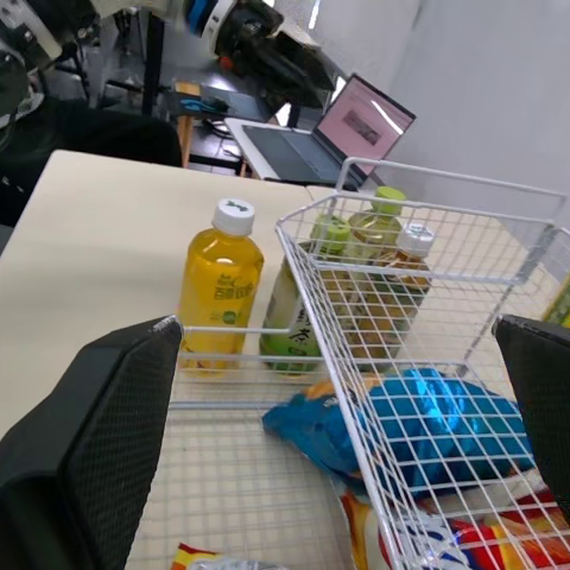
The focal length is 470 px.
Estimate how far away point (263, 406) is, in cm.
38.4
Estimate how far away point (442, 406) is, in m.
0.295
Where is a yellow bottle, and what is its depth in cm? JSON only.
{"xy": [223, 264], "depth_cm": 33.9}
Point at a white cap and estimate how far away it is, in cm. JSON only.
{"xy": [234, 214], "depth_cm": 32.9}
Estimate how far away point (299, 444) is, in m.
0.319
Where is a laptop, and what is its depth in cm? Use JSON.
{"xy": [363, 124], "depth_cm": 119.1}
